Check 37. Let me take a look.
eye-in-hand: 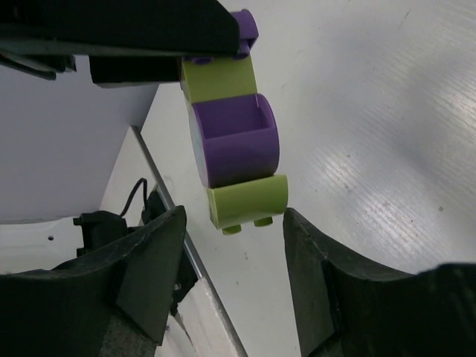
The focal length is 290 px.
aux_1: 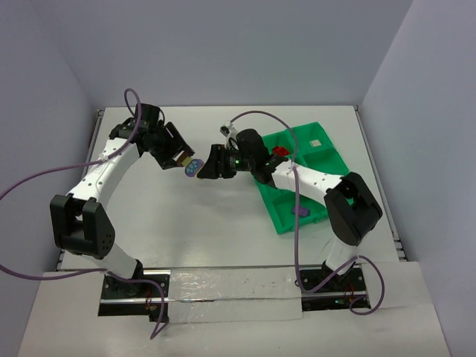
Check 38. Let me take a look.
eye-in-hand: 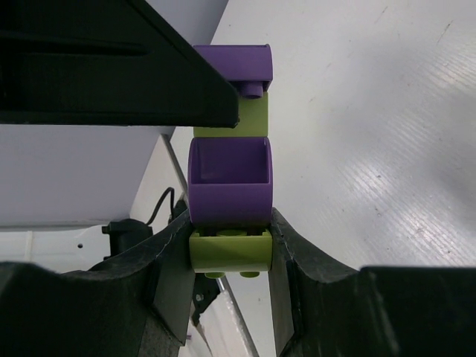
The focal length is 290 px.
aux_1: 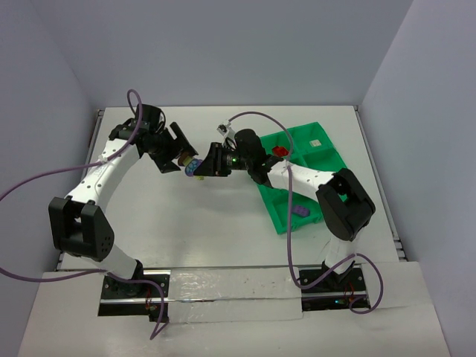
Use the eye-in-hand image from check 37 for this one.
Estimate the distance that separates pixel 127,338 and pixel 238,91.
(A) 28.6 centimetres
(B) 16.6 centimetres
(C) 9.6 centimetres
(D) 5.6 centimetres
(C) 9.6 centimetres

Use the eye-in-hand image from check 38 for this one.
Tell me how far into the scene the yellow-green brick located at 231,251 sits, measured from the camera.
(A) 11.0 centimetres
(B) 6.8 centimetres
(A) 11.0 centimetres

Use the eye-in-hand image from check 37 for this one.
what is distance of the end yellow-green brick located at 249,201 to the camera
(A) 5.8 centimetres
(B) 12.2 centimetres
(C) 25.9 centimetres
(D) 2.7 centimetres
(B) 12.2 centimetres

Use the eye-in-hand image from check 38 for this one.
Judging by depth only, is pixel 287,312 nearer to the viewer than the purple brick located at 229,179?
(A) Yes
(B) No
(A) Yes

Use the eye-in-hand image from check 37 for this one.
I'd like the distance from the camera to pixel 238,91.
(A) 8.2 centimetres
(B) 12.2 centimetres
(B) 12.2 centimetres

